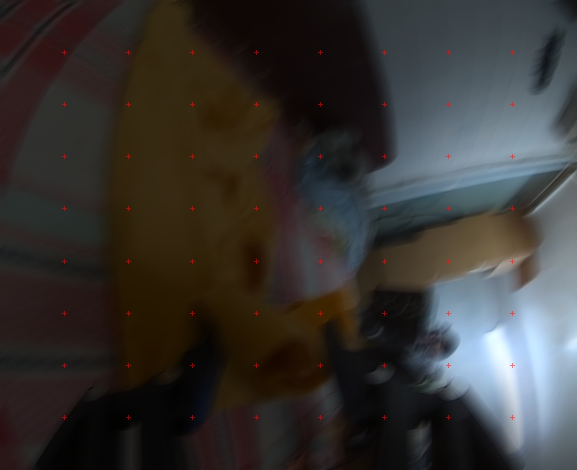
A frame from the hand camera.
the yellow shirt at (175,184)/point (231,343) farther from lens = The yellow shirt at (175,184)
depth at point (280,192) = 41 centimetres
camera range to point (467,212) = 124 centimetres
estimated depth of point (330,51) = 37 centimetres
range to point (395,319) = 27 centimetres
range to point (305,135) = 50 centimetres
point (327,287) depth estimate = 54 centimetres
